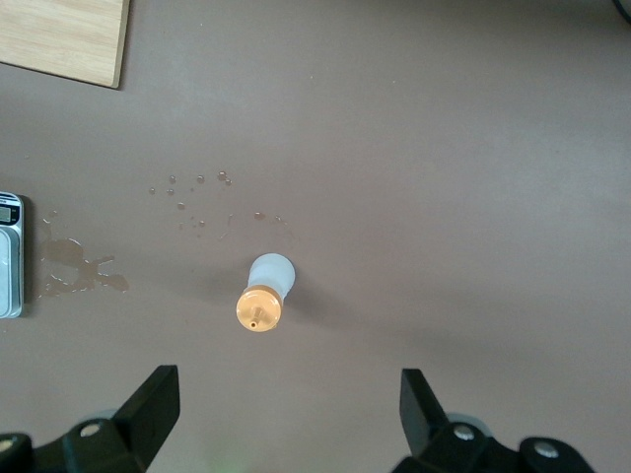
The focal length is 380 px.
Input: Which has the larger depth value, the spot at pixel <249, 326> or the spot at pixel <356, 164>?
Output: The spot at pixel <356, 164>.
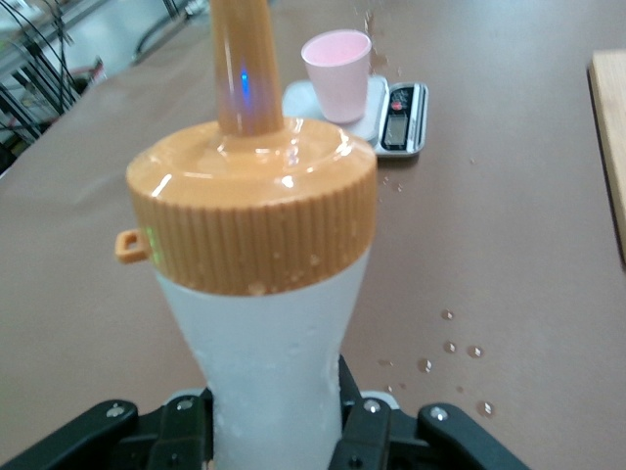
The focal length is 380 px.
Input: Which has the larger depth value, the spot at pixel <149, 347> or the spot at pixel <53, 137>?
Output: The spot at pixel <53, 137>.
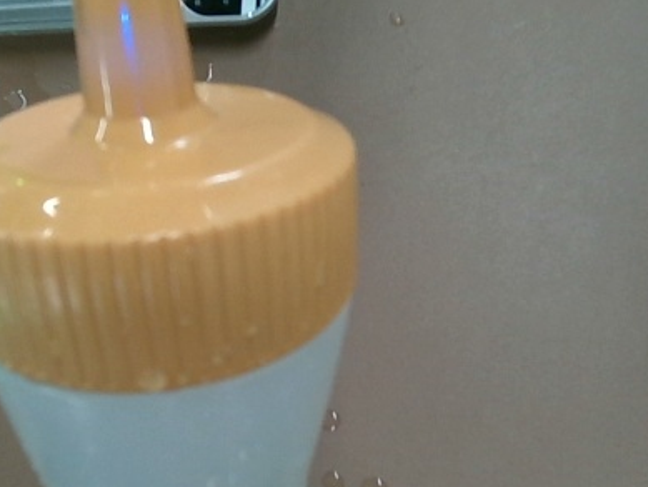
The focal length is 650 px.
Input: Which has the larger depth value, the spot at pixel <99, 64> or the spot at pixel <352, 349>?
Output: The spot at pixel <352, 349>.
